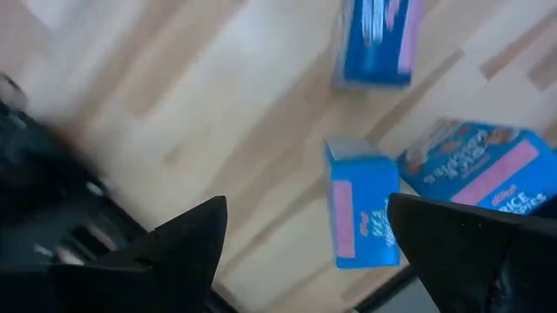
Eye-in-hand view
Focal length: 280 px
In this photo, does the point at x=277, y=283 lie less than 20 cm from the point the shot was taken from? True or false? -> False
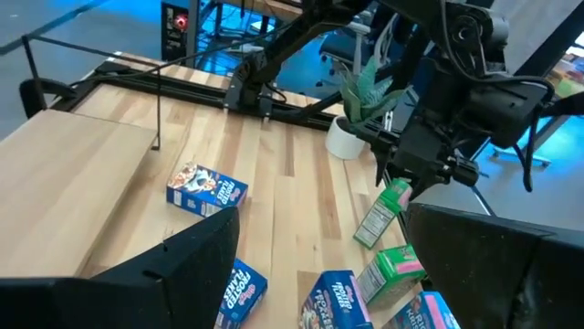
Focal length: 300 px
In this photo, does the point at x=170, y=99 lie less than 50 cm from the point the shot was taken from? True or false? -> False
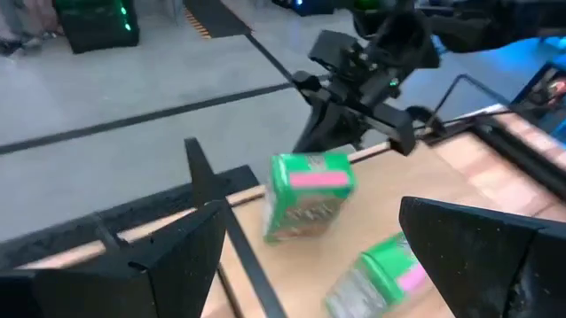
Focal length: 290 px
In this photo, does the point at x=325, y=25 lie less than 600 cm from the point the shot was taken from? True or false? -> True
